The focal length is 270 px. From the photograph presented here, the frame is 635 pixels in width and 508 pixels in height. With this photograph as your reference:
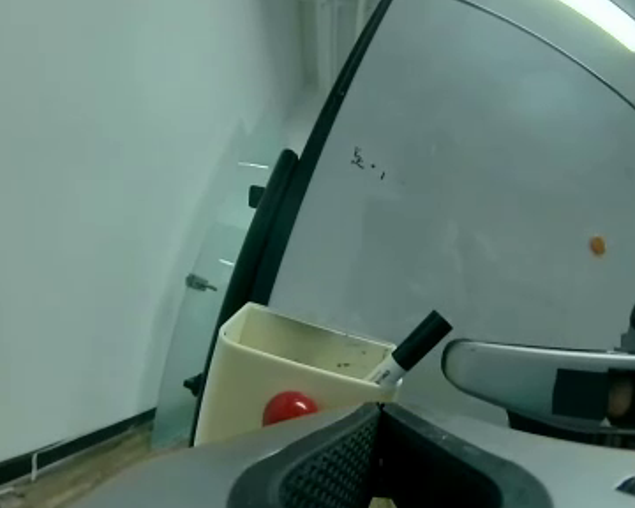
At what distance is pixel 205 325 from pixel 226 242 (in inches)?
24.92

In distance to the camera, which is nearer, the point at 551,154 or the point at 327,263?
the point at 327,263

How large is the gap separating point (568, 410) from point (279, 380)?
14.5cm

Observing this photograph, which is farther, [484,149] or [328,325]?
[484,149]

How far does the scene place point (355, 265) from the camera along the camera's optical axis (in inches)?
10.50

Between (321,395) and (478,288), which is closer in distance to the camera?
(321,395)

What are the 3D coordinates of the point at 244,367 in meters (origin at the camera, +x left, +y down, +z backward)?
(0.045, 0.065, -0.149)

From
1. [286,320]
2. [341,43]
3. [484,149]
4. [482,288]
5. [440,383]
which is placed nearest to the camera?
[286,320]

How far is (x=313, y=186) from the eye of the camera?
0.29 metres

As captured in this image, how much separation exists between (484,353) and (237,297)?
0.21 m

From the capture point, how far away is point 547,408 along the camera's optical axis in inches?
2.79

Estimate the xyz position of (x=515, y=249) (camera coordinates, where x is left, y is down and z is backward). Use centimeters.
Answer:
(-24.0, -1.0, -26.9)

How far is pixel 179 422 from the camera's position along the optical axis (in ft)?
5.50

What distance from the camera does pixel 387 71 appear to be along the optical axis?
335 mm

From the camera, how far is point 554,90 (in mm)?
349

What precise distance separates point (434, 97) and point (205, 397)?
42.1 centimetres

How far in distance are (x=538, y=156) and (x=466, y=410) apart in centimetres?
37.6

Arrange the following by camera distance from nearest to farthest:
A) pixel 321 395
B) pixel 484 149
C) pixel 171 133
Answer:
1. pixel 321 395
2. pixel 484 149
3. pixel 171 133

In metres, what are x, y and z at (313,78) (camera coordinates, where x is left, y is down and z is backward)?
(0.101, -1.735, -2.445)

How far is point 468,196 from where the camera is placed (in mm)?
286

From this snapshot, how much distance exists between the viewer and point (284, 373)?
0.483 feet

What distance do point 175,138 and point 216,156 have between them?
1.241 ft

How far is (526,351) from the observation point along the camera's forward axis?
3.35 inches
